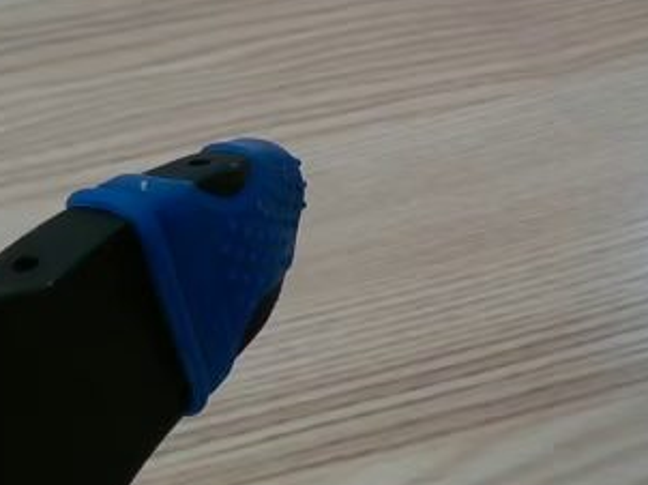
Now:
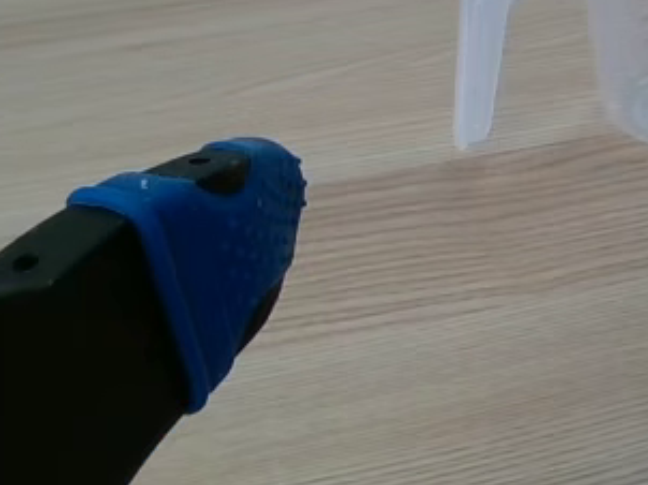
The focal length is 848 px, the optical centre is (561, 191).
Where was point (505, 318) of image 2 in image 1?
[517, 111]
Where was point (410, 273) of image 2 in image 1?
[399, 56]
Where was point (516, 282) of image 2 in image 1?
[529, 64]
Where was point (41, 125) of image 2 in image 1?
out of view
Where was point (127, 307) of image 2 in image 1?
on the gripper
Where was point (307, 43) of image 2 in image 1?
out of view
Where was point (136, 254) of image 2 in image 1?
on the gripper
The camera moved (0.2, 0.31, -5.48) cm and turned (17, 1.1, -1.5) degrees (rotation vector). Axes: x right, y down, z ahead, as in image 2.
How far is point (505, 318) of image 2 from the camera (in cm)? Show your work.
In image 1: (517, 111)
Lens distortion: small
With the camera's turn undone = (517, 111) rotated by (-17, -1.1, 1.5) degrees = (498, 364)
Parallax in y = 364 - 318 = 46 px
Pixels from centre = 364 - 191 = 173 px
Depth = (focal length × move down - pixels from centre × move ahead) / parallax = (848 × 0.31 - 173 × (-5.48)) / 46 = (262.88 - (-948.04)) / 46 = 1210.92 / 46 = 26.3 cm
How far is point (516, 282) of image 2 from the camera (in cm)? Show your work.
In image 1: (529, 64)
Lens distortion: small
With the camera's turn undone = (529, 64) rotated by (-17, -1.1, 1.5) degrees = (513, 316)
Parallax in y = 316 - 282 = 34 px
Pixels from centre = 316 - 191 = 125 px
Depth = (focal length × move down - pixels from centre × move ahead) / parallax = (848 × 0.31 - 125 × (-5.48)) / 34 = (262.88 - (-685)) / 34 = 947.88 / 34 = 27.9 cm
